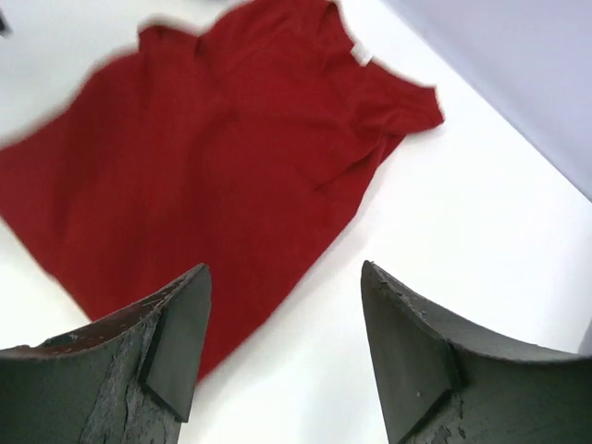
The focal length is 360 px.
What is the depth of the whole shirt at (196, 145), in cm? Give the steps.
Actual span ≈ 24.7 cm
Edge pixels: (106, 65), (319, 254)
Span in pixels = √((319 - 106)² + (254 - 65)²) = 285 px
Depth = focal length · actual span / span in pixels = 360 · 24.7 / 285 = 31.2 cm
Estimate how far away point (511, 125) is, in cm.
47.9
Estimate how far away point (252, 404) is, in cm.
28.0
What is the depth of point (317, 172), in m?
0.350
